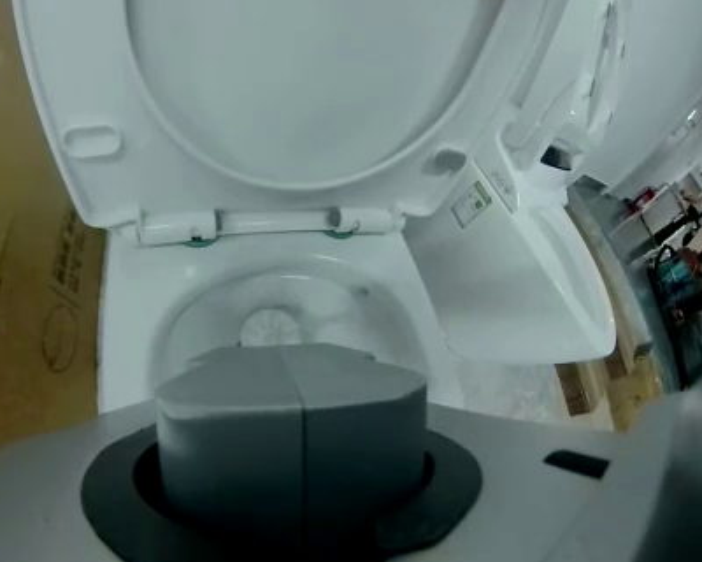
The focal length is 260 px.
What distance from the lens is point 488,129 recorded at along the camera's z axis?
23.2 centimetres

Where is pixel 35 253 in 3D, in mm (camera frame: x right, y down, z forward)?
(-455, -29, 216)

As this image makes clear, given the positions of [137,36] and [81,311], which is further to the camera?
[81,311]

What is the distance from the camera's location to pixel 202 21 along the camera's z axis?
3.54 inches

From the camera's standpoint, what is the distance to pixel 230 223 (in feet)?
0.77

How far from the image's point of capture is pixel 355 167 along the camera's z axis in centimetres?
22.8

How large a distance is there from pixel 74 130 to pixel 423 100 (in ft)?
0.85

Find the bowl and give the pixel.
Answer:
[272,313]

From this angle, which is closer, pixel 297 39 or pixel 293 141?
pixel 297 39

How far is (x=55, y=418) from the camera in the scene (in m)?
0.22

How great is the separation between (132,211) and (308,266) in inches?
7.57

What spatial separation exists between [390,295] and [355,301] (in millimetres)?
56

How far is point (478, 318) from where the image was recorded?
697mm

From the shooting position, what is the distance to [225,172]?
165 millimetres

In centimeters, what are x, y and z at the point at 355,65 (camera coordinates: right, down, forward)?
(1.1, -14.8, 15.3)

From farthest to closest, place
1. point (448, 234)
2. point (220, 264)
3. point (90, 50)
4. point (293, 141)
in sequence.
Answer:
point (448, 234)
point (220, 264)
point (293, 141)
point (90, 50)

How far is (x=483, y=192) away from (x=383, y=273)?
38.4 centimetres

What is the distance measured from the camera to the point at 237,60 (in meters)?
0.12
